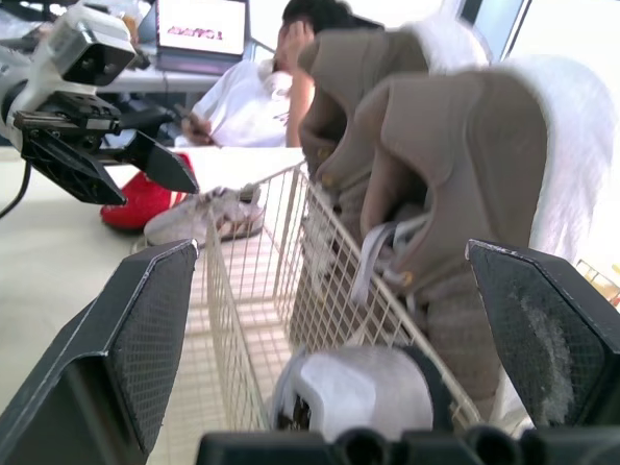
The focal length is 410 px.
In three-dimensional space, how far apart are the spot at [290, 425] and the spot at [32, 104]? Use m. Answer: 0.268 meters
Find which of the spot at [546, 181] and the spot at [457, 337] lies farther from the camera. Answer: the spot at [457, 337]
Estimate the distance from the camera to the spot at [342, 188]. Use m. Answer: 0.264 meters
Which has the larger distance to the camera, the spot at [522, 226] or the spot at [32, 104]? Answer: the spot at [32, 104]
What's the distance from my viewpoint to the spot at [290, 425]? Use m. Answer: 0.173 meters
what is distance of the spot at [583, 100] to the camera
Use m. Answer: 0.162 meters
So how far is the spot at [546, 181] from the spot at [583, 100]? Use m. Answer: 0.037 meters
